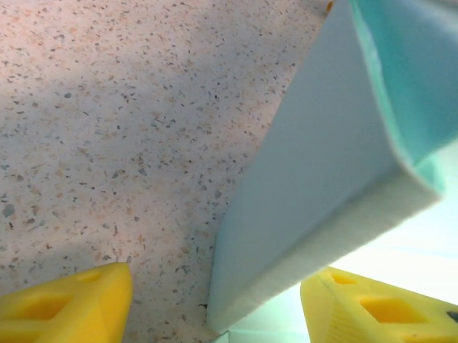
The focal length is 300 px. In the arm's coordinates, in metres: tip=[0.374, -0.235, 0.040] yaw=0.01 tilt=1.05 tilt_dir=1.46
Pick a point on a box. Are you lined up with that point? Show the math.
Box: at (312, 178)
Going straight down, the gripper lands at: (215, 279)
Gap right in the image ≈ 0.006 m
Gap up in the image ≈ 0.007 m
Image right, in the arm's axes = (cos(yaw), sin(yaw)) = (cos(0.01), sin(0.01)) = (1.000, 0.010)
Image up, in the arm's axes = (-sin(yaw), cos(yaw)) = (-0.010, 1.000)
Move = gap right * image right + gap up * image up = 0.006 * (1.000, 0.010) + 0.007 * (-0.010, 1.000) = (0.006, 0.007) m
New position = tip + move = (0.374, -0.235) + (0.006, 0.007) = (0.380, -0.228) m
Length of the move = sqrt(0.006^2 + 0.007^2) = 0.009 m
Lined up (within 0.02 m)? 0.009 < 0.02, so yes
